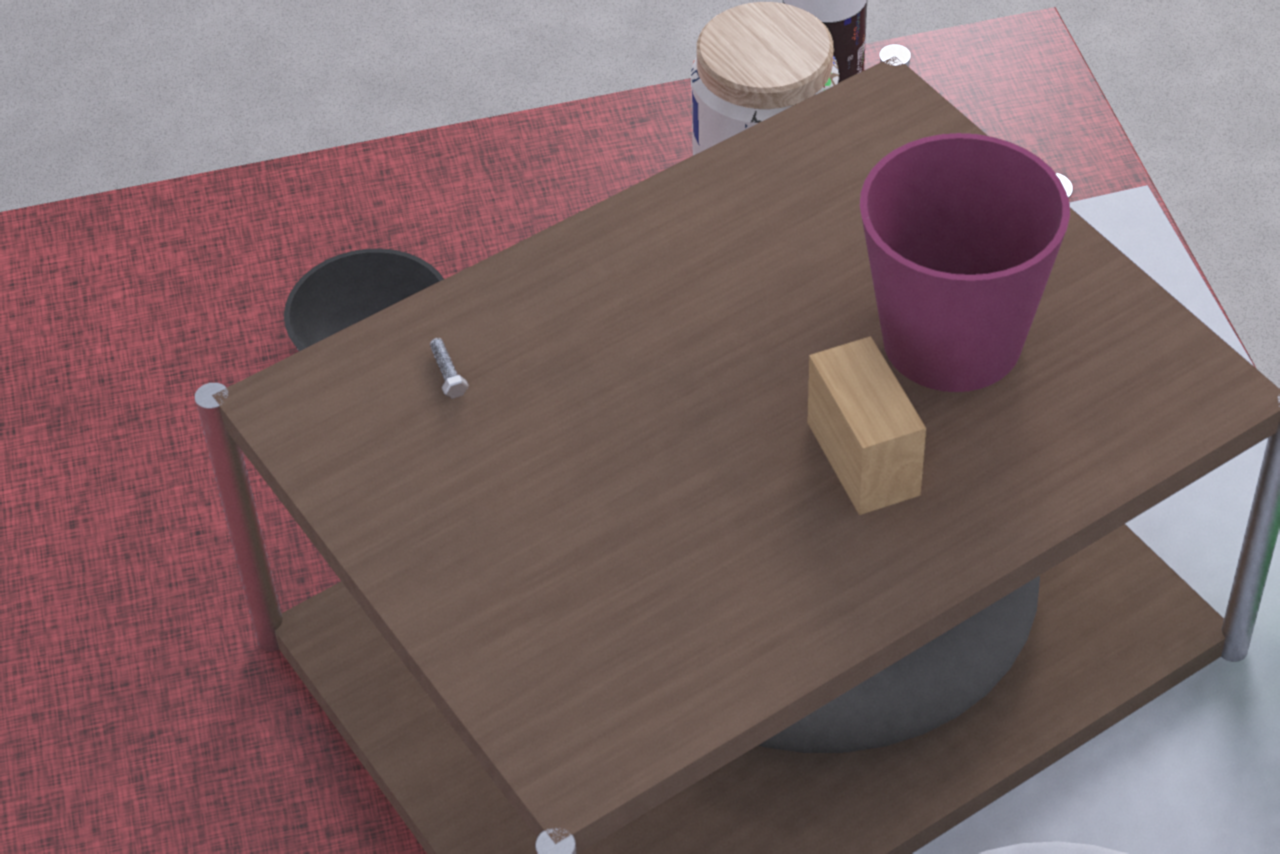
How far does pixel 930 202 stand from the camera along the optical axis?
1.069m

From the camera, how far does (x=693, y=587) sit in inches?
39.55

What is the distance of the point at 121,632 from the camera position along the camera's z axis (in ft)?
4.015

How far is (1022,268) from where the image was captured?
1000mm

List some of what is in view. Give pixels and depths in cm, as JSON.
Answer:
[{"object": "bolt", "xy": [448, 370], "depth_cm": 107.5}, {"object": "block", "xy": [865, 425], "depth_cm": 100.1}]

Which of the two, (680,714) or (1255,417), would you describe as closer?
(680,714)

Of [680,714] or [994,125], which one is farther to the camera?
[994,125]

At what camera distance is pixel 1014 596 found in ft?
3.884

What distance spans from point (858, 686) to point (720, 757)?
212mm

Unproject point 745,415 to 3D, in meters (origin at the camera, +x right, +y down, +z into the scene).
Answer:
(0.045, -0.005, 1.063)

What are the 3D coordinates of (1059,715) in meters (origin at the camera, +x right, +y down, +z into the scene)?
(0.193, 0.133, 1.155)

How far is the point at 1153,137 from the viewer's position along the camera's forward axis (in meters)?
2.500

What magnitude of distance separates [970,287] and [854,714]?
23.9 centimetres

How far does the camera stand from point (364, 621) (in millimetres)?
1203

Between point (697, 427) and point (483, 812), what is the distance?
21.1 cm

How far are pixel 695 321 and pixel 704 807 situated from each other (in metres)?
0.220

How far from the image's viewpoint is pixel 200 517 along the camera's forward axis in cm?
126.9

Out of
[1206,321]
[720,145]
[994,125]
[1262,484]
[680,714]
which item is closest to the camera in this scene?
[680,714]
